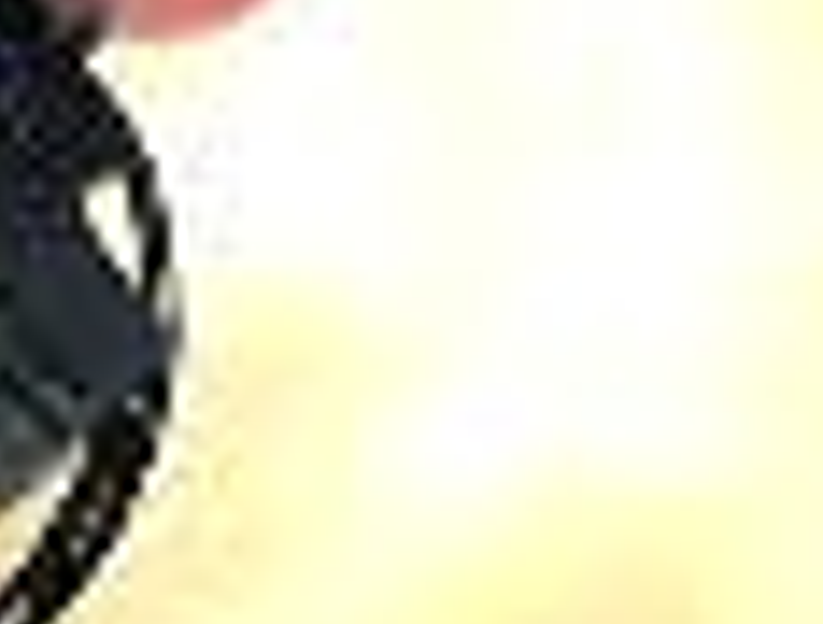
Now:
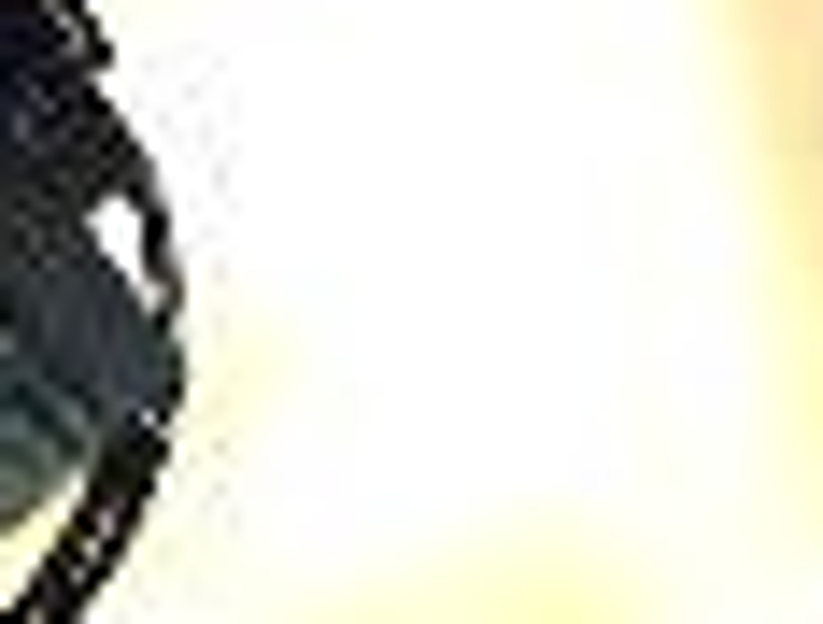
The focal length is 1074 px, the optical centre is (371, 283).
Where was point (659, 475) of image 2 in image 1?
[769, 494]
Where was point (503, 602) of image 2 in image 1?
out of view
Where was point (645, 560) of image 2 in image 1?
[749, 589]
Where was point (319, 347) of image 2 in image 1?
[404, 350]
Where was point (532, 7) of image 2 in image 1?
out of view
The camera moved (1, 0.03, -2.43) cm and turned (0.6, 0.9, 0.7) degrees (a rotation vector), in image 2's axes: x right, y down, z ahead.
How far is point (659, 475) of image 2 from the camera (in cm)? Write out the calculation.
Match in image 1: (769, 494)
Lens distortion: too large to triangulate
Depth by eye: about 19.6 cm
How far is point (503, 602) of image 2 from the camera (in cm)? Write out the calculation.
Match in image 1: out of view, so can't triangulate
Depth by eye: about 18.9 cm
